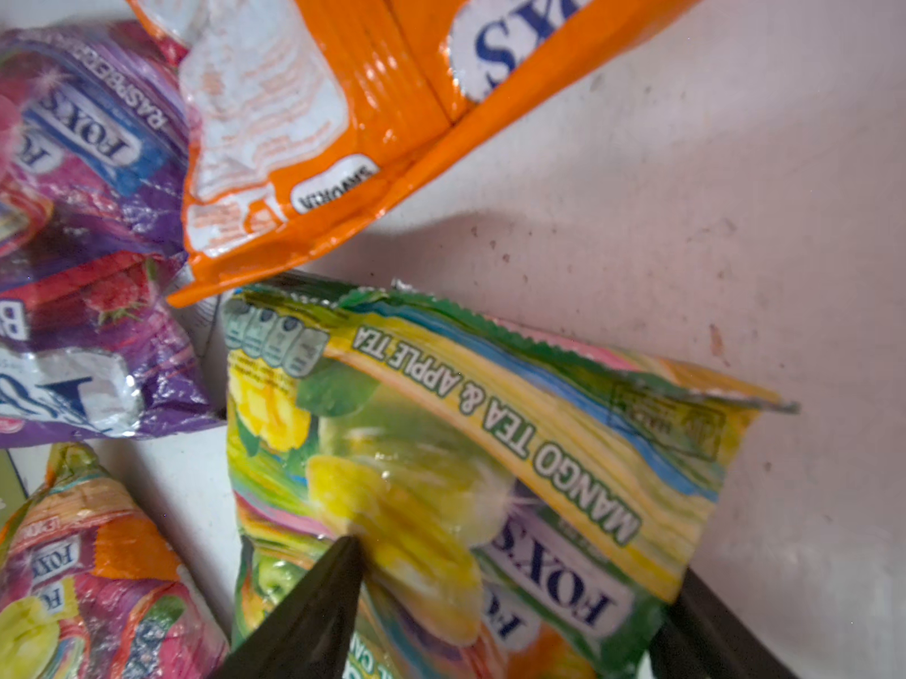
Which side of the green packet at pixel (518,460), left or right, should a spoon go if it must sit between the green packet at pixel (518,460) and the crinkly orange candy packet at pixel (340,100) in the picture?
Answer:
left
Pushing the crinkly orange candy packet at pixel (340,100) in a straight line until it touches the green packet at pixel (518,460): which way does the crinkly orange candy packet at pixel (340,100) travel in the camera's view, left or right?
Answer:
right
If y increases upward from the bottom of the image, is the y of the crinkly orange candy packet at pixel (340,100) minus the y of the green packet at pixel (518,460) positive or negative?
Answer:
positive
